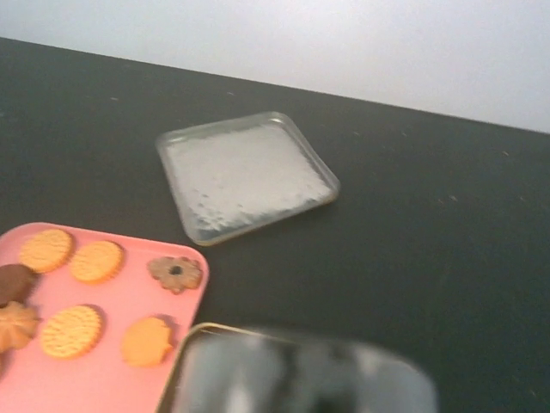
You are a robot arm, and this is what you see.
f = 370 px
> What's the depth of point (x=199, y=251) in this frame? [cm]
Approx. 39.6 cm
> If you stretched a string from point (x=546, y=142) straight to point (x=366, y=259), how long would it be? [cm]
Approx. 37.1 cm
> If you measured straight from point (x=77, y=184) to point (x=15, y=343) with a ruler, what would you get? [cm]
Approx. 19.8 cm
